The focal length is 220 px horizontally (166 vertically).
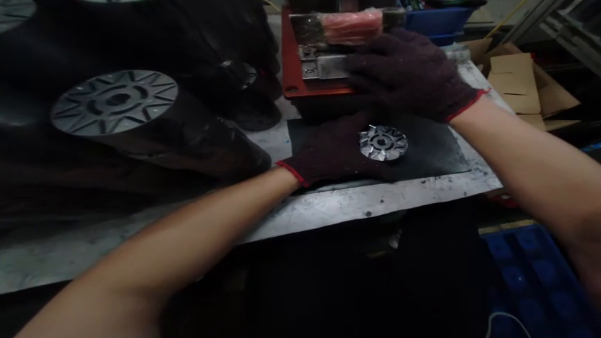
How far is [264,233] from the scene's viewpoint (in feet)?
1.087

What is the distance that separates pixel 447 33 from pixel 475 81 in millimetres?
134

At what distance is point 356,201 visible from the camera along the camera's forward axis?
319mm

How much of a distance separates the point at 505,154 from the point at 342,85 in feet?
0.695

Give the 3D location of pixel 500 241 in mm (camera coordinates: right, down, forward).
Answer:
(739, 372, 733)

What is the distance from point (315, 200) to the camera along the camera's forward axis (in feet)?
1.094

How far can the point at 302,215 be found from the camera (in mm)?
331

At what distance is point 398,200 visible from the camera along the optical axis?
305 mm

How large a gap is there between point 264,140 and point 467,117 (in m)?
0.305

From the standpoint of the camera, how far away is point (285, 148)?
14.77 inches

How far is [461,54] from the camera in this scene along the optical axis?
316mm

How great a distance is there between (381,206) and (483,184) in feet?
0.529

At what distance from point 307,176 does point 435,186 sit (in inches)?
7.45

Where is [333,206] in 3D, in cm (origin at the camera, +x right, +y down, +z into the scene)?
(4.7, 6.9, 32.5)

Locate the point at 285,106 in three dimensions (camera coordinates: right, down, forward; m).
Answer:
(-0.029, -0.149, 0.399)

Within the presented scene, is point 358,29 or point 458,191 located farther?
point 458,191

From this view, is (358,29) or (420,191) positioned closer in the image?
(358,29)

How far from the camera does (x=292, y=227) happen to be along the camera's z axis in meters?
0.329

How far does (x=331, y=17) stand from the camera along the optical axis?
20.4 cm

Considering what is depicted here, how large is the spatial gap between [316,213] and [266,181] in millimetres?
96
